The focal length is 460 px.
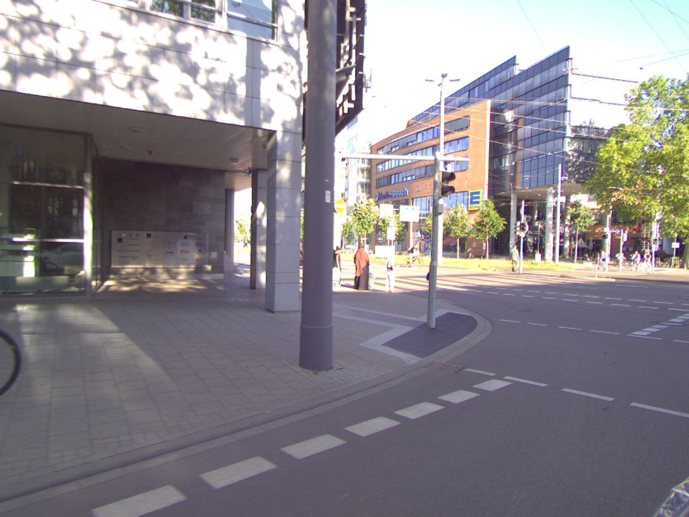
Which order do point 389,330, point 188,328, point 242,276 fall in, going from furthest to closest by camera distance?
point 242,276
point 389,330
point 188,328

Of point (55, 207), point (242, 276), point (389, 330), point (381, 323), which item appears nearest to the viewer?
point (389, 330)

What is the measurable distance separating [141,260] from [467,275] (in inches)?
653

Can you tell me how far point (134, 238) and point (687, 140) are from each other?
5016 cm

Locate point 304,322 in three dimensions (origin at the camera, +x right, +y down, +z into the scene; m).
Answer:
(-0.54, 0.81, 6.04)

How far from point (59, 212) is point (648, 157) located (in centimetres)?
5318

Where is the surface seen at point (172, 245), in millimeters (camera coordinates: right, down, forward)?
(-6780, -501, 17708)

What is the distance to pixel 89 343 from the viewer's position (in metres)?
6.26

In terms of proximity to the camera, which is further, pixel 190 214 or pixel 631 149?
pixel 631 149

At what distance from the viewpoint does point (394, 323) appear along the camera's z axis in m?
9.55

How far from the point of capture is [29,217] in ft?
50.2

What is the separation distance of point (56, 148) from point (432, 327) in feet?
35.3

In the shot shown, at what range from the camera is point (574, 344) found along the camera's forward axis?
8.11 m

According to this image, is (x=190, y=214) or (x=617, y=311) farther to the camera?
(x=190, y=214)

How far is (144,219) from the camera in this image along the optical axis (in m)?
17.2

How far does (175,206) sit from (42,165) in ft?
15.2

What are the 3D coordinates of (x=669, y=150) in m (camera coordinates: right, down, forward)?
(32.01, -10.30, 47.74)

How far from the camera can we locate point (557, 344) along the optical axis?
8125 millimetres

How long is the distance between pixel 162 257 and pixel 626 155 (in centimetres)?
4898

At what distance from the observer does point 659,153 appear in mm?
52564

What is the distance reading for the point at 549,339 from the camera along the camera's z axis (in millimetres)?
8652

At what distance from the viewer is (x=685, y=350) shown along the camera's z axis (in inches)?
303

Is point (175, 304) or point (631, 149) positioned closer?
point (175, 304)
